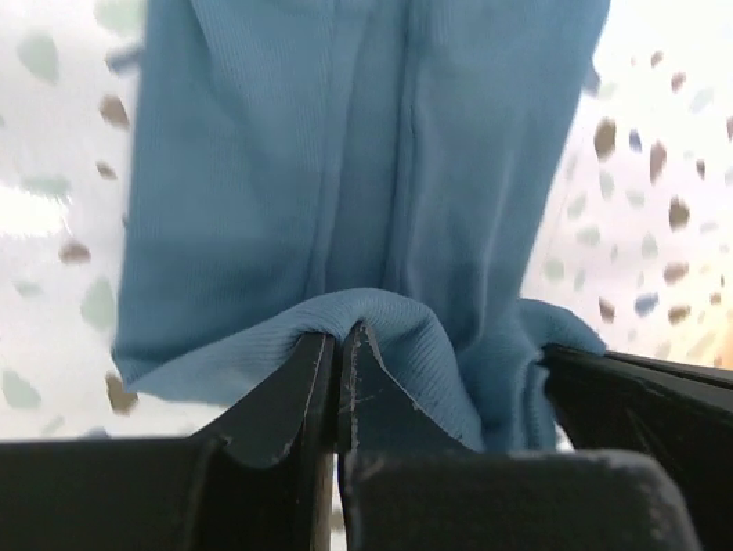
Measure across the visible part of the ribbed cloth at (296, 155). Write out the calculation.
Real span ≈ 18.5 cm
Opposite edges: (134, 141), (550, 177)
Span in pixels = √((550 − 134)² + (177 − 141)²) = 418 px
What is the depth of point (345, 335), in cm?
12.9
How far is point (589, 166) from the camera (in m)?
0.277
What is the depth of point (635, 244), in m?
0.307
